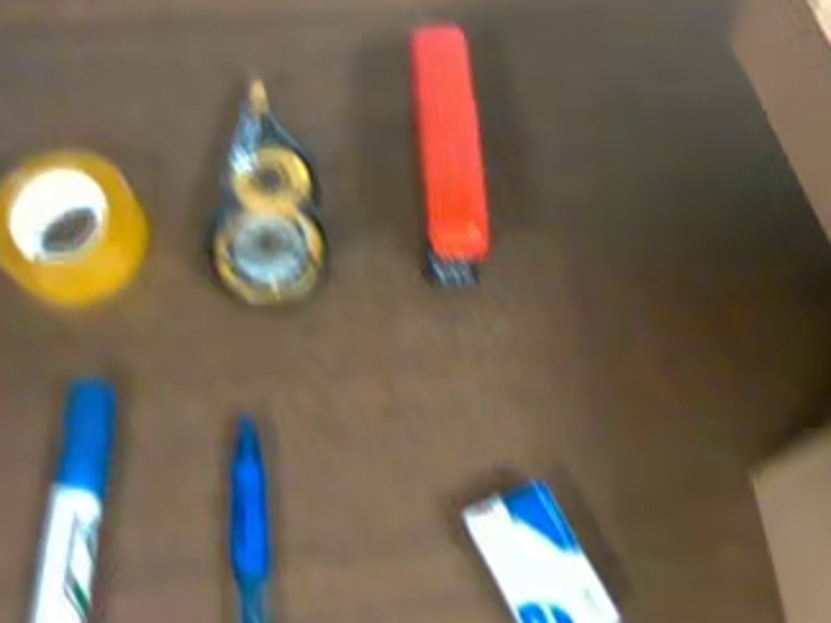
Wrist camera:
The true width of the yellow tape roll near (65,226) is 57 mm.
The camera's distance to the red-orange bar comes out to 310 mm.
